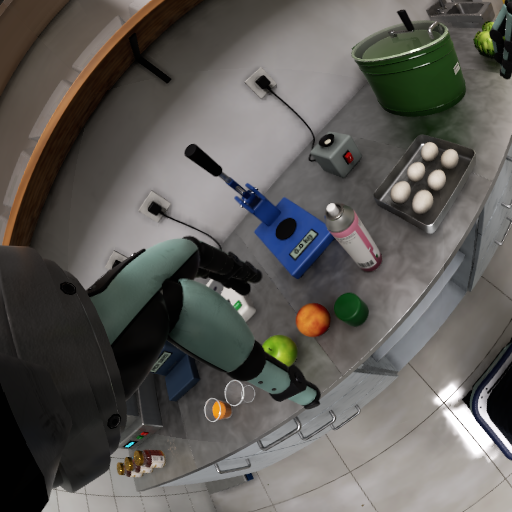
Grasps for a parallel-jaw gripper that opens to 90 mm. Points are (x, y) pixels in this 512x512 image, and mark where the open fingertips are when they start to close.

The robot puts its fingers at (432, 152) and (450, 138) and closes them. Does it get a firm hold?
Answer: No

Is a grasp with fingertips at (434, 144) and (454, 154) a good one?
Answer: No

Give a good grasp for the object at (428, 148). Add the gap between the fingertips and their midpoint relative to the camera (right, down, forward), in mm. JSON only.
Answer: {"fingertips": [[422, 164], [438, 149]], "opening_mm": 68, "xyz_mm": [420, -238, 431]}

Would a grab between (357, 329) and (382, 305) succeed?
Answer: No

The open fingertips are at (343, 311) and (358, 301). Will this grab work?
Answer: No

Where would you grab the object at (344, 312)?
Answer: [[341, 326], [364, 295]]

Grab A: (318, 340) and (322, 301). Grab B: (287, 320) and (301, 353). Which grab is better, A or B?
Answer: A

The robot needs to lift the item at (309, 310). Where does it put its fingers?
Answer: [[304, 341], [324, 301]]

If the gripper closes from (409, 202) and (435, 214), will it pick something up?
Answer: Yes

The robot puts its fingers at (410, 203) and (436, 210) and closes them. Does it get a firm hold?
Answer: Yes

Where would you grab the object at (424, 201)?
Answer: [[407, 204], [440, 209]]

